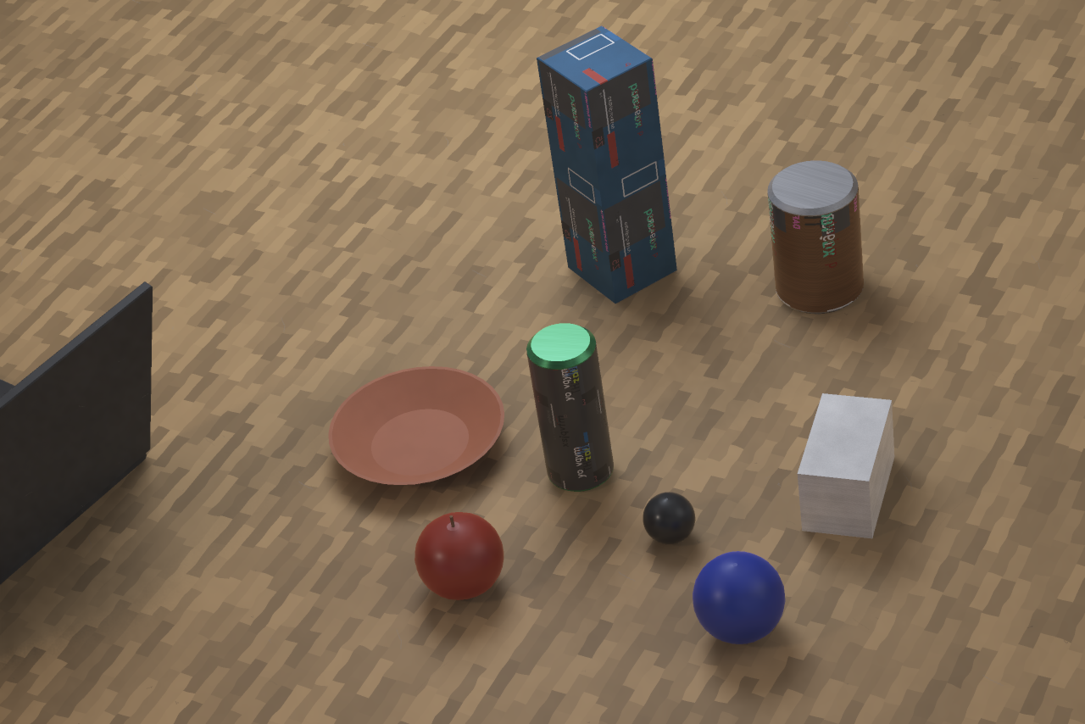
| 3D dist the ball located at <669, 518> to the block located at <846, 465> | 0.14 m |
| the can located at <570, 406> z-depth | 1.90 m |
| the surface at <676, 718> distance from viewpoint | 1.77 m |
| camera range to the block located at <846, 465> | 1.86 m |
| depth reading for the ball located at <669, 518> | 1.88 m |
